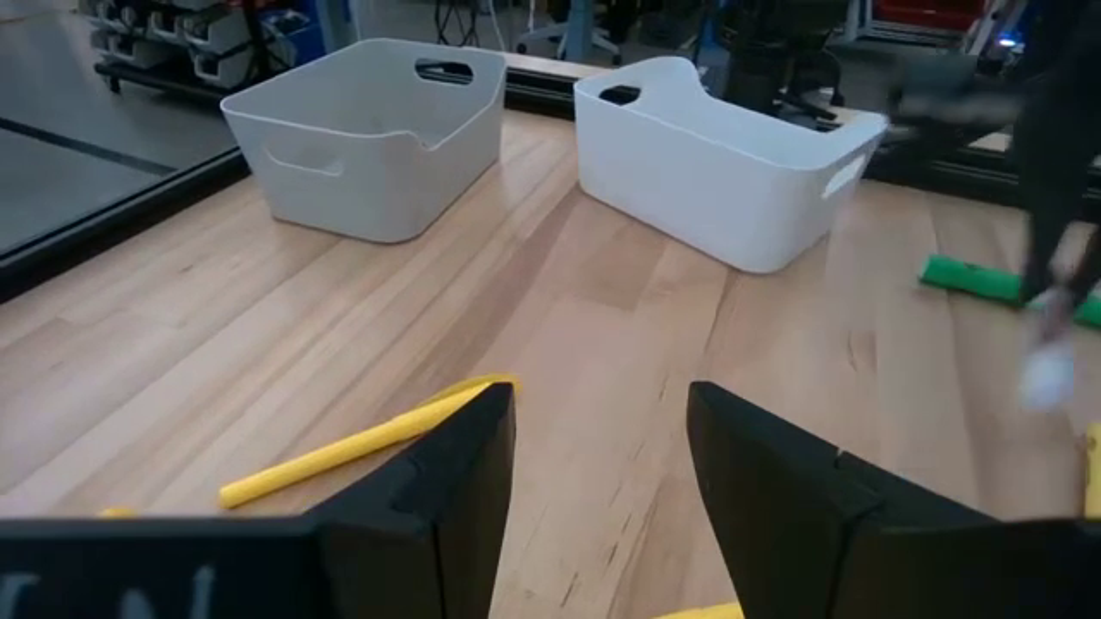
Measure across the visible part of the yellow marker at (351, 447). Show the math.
Physical size ≈ 14.0 cm
Endpoints: (221, 504), (512, 377)
Size in the image = √((512 - 221)² + (504 - 377)²) = 318 px
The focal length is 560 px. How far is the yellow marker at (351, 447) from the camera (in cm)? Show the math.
Depth = focal length × physical size / size in the image = 560 × 14.0 / 318 = 24.7 cm
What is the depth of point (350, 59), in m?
0.465
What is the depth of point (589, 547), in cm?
22.5
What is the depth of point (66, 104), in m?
2.828
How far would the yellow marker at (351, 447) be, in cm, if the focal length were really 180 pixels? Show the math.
Depth = focal length × physical size / size in the image = 180 × 14.0 / 318 = 7.9 cm
